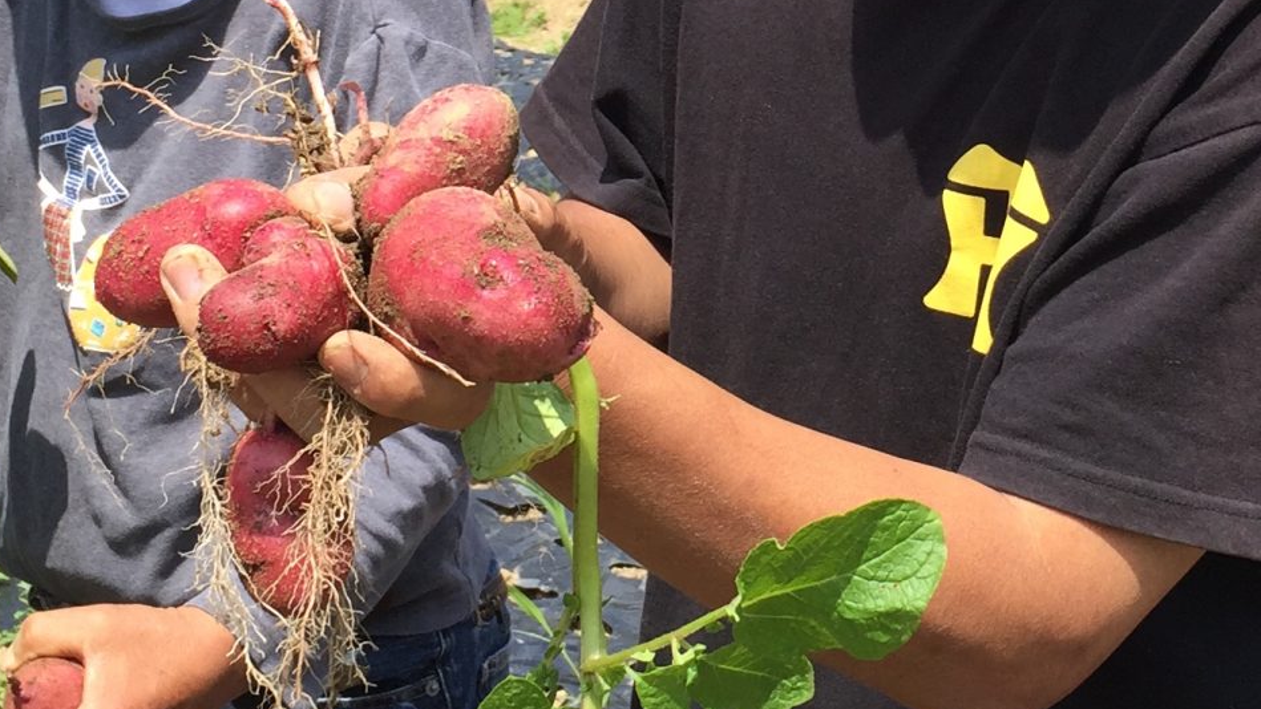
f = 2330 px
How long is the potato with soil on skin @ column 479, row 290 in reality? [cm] 9.1 cm or so.
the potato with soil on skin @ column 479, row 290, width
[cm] Close to 6.4 cm.
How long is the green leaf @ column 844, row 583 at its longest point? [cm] Probably 8.3 cm.
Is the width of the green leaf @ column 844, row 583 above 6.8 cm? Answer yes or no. No.
